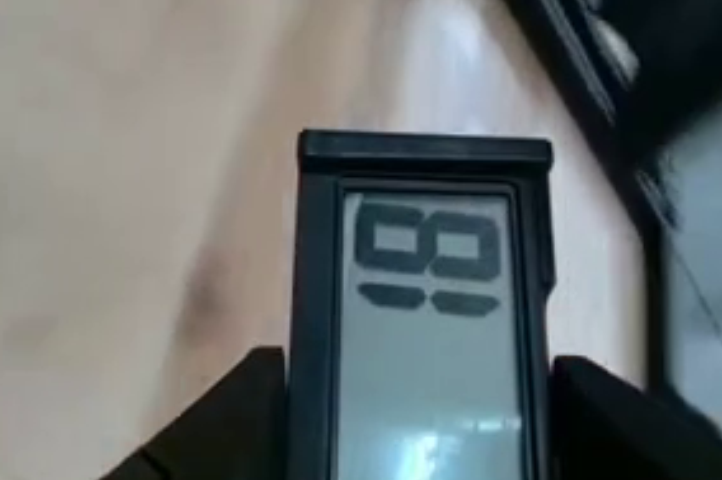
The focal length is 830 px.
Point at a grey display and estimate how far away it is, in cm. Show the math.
Position in the image: (430, 422)
Edge pixels: (339, 378), (517, 378)
Size in the image = 517 - 339 = 178 px
Actual size ~ 2.1 cm
Distance from the camera = focal length * actual size / size in the image = 830 * 2.1 / 178 = 9.8 cm
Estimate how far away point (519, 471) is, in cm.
9.3
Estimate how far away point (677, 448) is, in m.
0.08
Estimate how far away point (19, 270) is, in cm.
18.3
